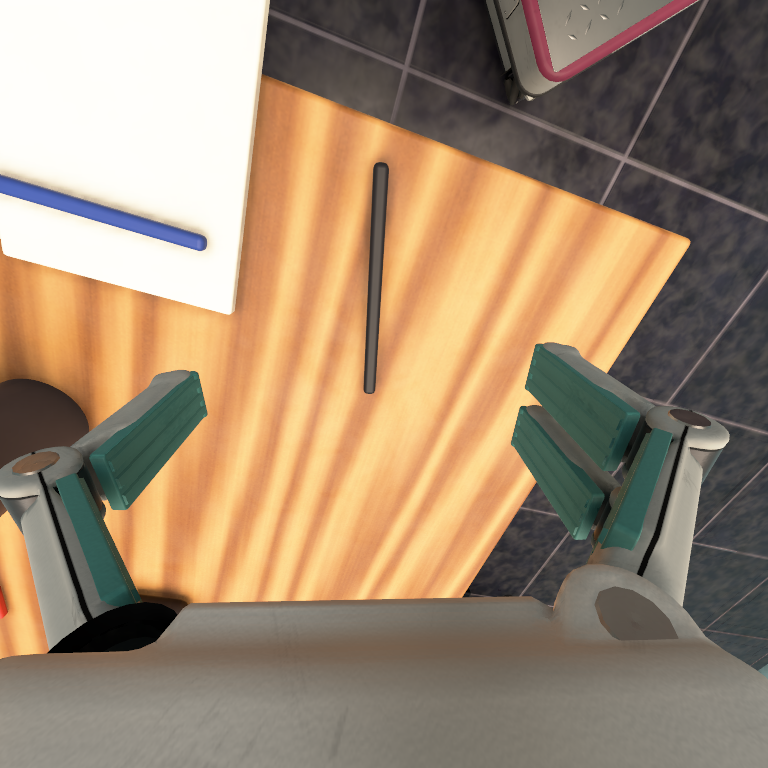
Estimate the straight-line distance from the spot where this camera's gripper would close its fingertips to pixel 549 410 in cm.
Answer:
6.4

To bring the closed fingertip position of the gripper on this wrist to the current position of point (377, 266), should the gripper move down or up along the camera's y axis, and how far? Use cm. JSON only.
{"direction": "up", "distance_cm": 9.4}

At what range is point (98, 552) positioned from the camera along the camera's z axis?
0.193ft

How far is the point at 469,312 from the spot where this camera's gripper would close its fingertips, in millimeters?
192

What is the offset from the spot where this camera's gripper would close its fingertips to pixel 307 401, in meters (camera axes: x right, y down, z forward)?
(-0.066, 0.012, 0.195)

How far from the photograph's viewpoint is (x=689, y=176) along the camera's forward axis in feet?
3.015

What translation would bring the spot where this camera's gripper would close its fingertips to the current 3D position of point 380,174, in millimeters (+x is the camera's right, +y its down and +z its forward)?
(4, -147, 105)

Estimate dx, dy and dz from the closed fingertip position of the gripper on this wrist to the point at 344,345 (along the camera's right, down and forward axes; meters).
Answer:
(-0.028, -0.038, 0.171)

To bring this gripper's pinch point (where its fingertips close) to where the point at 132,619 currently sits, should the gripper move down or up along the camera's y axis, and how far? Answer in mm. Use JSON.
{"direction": "down", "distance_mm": 29}

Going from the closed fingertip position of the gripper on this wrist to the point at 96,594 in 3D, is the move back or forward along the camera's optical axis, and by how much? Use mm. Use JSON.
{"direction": "back", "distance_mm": 78}

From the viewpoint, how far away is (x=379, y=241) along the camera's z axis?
25.4cm

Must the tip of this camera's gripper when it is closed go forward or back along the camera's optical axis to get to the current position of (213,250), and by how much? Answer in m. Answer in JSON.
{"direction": "forward", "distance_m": 0.121}

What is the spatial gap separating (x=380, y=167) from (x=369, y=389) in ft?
0.559

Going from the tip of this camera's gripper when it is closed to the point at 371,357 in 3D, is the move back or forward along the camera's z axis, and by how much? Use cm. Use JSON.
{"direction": "forward", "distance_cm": 16.5}

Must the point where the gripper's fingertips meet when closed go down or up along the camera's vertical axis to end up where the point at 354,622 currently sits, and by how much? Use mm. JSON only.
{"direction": "down", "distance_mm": 23}

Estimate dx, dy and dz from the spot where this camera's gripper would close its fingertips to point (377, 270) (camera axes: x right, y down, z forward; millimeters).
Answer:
(2, -91, 133)

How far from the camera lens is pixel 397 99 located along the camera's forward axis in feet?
2.689

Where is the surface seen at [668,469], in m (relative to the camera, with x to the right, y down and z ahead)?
(0.052, 0.016, 0.063)
